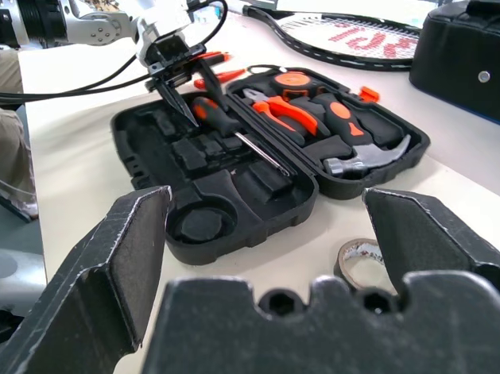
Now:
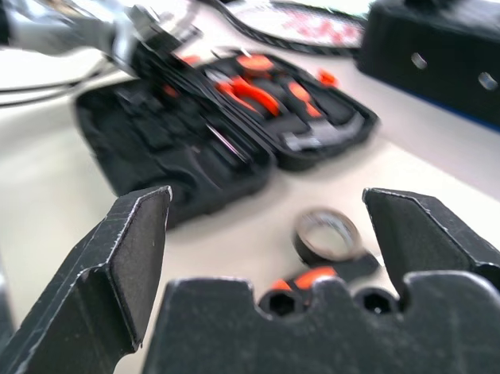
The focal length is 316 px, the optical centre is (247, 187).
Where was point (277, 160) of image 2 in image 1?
[319, 185]
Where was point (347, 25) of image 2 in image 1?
[402, 37]
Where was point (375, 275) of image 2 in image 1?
hidden
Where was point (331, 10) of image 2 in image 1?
[383, 20]
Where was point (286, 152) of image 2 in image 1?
[327, 175]
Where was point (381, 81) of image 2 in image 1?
[439, 97]
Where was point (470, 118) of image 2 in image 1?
out of view
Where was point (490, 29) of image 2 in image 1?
out of view
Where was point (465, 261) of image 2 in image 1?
on the gripper
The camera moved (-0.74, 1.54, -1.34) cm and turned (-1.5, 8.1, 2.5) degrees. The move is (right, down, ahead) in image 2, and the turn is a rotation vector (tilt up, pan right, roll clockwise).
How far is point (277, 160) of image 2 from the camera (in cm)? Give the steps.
In image 1: (319, 185)
Lens distortion: small
With the camera's turn undone = (319, 185) rotated by (1.5, -8.1, -2.5) degrees = (273, 175)
Parallax in y = 175 - 160 = 15 px
Pixels from centre = 175 - 187 = -12 px
Depth = (focal length * move down - pixels from centre * move ahead) / parallax = (316 * 1.54 - (-12) * (-1.34)) / 15 = (486.64 - 16.08) / 15 = 470.56 / 15 = 31.4 cm
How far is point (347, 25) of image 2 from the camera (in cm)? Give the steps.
In image 1: (402, 37)
Lens distortion: small
With the camera's turn undone = (402, 37) rotated by (1.5, -8.1, -2.5) degrees = (345, 30)
Parallax in y = 30 - 25 = 5 px, too small to triangulate
Depth by eye ≈ 64.4 cm
